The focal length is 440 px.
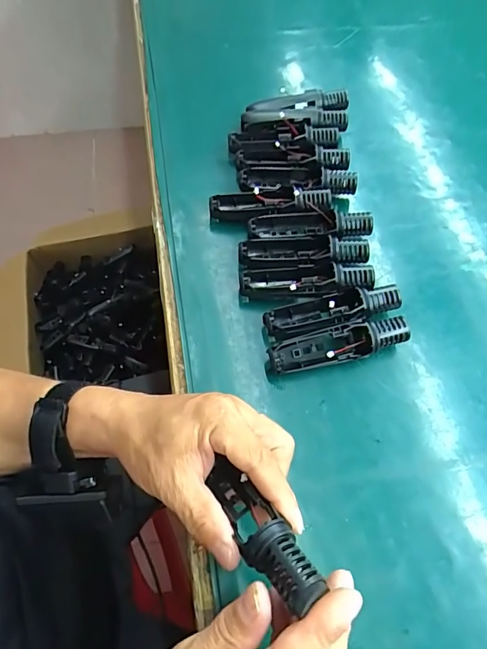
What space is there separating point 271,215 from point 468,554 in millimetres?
331

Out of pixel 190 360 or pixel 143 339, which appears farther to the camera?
pixel 143 339

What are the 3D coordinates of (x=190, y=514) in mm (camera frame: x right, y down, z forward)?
(-32, 114, 262)

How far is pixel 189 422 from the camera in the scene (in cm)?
27.5

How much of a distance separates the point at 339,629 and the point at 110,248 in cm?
96.8

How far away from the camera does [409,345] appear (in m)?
0.39

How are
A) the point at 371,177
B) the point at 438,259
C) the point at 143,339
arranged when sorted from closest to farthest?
the point at 438,259 < the point at 371,177 < the point at 143,339

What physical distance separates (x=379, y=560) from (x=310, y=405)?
121 millimetres

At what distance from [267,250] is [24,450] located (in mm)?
271

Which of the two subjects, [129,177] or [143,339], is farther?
[129,177]

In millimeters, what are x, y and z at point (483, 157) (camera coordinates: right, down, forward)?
(287, -200, 522)

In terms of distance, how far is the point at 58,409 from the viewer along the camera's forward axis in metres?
0.30

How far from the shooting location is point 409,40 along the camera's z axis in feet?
2.11

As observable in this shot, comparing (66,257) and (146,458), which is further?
(66,257)

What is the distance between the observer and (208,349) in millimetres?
385

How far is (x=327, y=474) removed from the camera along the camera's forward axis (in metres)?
0.34

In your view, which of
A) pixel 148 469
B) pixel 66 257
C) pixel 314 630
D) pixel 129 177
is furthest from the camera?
pixel 129 177

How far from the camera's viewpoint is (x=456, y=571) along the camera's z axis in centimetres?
30.8

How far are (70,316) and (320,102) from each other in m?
0.69

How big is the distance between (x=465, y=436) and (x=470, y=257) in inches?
7.48

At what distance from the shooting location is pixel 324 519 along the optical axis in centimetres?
32.1

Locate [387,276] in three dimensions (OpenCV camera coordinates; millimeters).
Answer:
(143, -47, 433)

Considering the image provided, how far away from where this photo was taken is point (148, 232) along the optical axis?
1.01m
